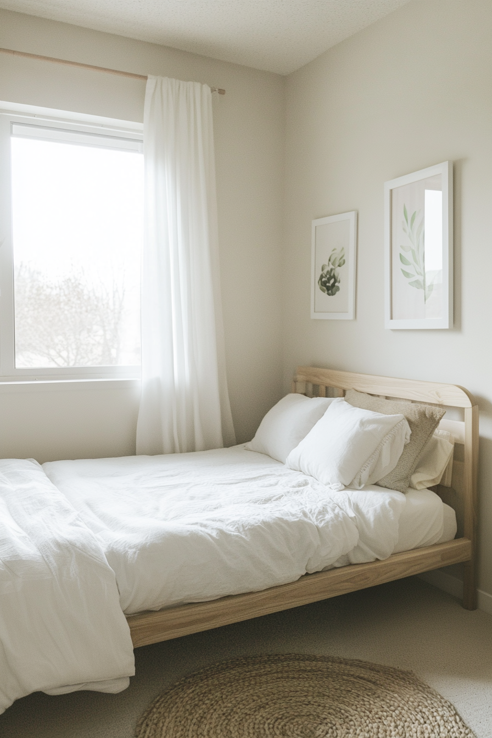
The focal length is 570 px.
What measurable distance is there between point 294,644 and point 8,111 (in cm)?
287

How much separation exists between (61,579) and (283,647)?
938 millimetres

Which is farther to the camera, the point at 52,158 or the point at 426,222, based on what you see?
the point at 52,158

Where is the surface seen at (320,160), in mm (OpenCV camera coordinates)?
(438, -1221, 3334)

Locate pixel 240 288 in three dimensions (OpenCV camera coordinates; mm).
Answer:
(-36, -500, 3545)

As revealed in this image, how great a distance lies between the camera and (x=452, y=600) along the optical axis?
99.5 inches

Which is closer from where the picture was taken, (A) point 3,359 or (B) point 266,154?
(A) point 3,359

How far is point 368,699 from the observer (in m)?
1.82

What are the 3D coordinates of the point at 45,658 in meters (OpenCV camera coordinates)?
(-0.53, 0.77, 1.52)

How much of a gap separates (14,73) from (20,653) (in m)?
2.66

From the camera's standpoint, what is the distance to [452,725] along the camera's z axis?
1.72m

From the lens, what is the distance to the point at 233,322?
3.53 metres

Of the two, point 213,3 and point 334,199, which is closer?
point 213,3

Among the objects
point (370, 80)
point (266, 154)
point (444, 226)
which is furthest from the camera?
point (266, 154)

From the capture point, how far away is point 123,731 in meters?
1.69

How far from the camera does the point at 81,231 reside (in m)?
3.17

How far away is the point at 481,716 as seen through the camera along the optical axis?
1.77 m

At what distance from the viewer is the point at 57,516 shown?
1.94 m

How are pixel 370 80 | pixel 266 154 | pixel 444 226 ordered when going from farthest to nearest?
pixel 266 154, pixel 370 80, pixel 444 226

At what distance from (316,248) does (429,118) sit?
0.98 meters

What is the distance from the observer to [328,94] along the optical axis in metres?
3.26

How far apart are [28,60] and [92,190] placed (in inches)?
27.0

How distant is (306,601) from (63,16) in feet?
9.74
